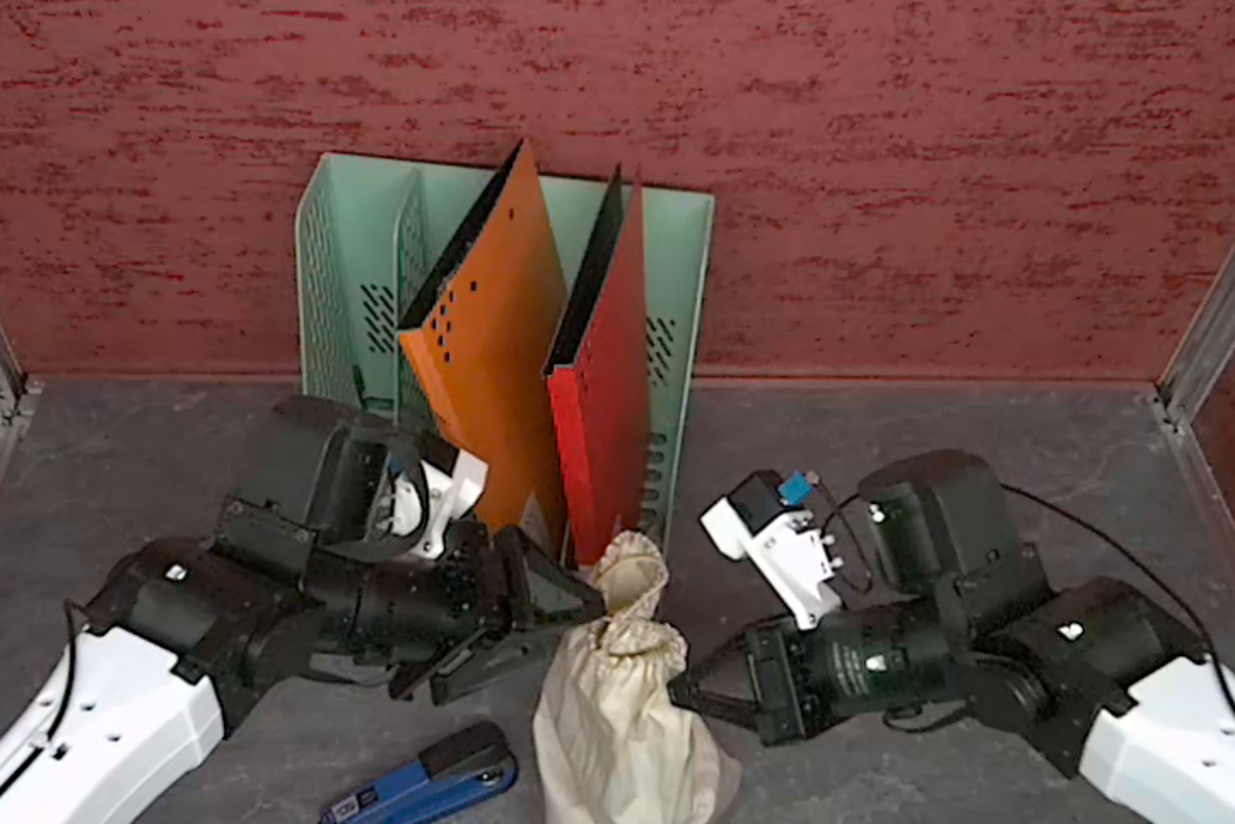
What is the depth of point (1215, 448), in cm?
124.3
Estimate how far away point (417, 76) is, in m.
1.00
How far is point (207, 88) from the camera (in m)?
1.01
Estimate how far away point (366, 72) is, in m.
1.00
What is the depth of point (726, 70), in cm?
100.2
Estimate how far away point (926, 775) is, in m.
0.97
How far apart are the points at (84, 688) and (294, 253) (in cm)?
55.7
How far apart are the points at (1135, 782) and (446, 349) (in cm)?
51.5
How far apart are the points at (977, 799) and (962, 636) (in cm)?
42.4
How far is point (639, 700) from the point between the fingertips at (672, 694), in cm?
2.3
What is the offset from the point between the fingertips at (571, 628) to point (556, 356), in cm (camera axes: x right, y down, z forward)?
-0.8, -17.1, 9.1
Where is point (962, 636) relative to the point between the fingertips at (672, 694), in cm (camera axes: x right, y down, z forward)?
12.2, -5.2, -15.4
